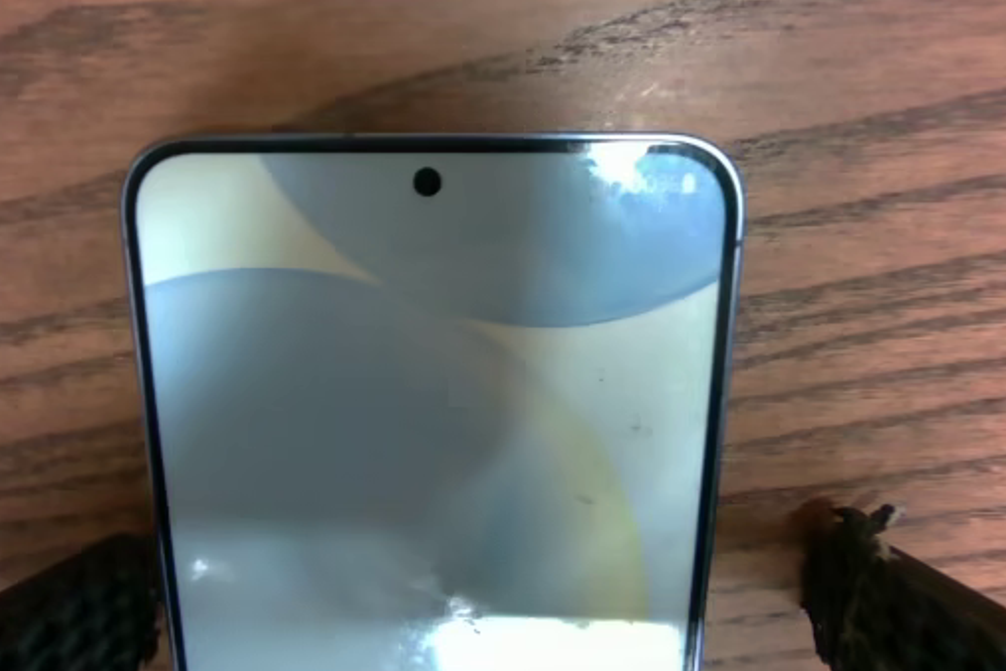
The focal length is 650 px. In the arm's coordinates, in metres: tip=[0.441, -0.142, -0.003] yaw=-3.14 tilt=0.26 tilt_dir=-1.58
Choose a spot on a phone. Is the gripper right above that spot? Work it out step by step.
Phone: at (433, 306)
Where the gripper would land: (457, 568)
Error right in the image ≈ -0.003 m
Error up in the image ≈ 0.040 m
Image right, in the arm's axes = (cos(yaw), sin(yaw)) = (cos(-3.14), sin(-3.14)) = (-1.000, -0.002)
Image up, in the arm's axes = (-sin(yaw), cos(yaw)) = (0.002, -1.000)
Move = error right · image right + error up · image up = -0.003 · (-1.000, -0.002) + 0.040 · (0.002, -1.000) = (0.003, -0.040) m
Goal = tip + move = (0.441, -0.142) + (0.003, -0.040) = (0.444, -0.182) m
Distance to move = √(0.003² + (-0.040)²) = 0.040 m
Lined up (within 0.02 m)? 0.040 ≥ 0.02, so no
